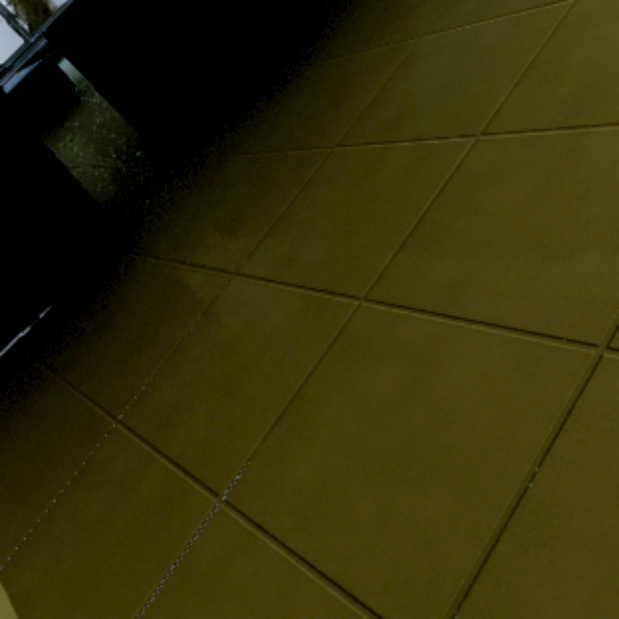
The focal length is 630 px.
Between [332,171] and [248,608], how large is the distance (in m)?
1.19

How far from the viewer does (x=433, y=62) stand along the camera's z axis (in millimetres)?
1899

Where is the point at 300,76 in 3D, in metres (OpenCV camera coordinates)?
(-0.05, -0.90, 2.45)

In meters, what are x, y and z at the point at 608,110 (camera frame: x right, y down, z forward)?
(0.58, -0.40, 1.34)

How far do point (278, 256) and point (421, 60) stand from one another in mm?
787

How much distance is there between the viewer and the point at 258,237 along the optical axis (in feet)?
5.91

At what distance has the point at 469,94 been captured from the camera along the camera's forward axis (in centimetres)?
167

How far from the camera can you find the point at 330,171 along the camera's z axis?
1.82m

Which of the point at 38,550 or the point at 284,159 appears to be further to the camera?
the point at 284,159

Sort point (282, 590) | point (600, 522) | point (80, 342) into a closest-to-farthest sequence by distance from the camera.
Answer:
point (600, 522)
point (282, 590)
point (80, 342)

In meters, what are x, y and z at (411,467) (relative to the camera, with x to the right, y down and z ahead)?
(0.15, 0.25, 1.03)

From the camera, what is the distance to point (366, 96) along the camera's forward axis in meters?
2.01

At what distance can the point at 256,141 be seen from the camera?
227 cm

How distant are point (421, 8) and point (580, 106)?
1.02m

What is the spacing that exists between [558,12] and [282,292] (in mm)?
1003

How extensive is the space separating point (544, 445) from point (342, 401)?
14.9 inches

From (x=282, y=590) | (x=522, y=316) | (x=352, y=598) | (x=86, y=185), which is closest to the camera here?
(x=352, y=598)

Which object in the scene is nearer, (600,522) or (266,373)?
(600,522)

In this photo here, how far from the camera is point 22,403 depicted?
1955 mm

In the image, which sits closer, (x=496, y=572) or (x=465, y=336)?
(x=496, y=572)

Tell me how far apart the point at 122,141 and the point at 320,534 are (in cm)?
286

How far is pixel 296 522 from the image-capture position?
3.53ft

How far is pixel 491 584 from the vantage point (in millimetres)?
850
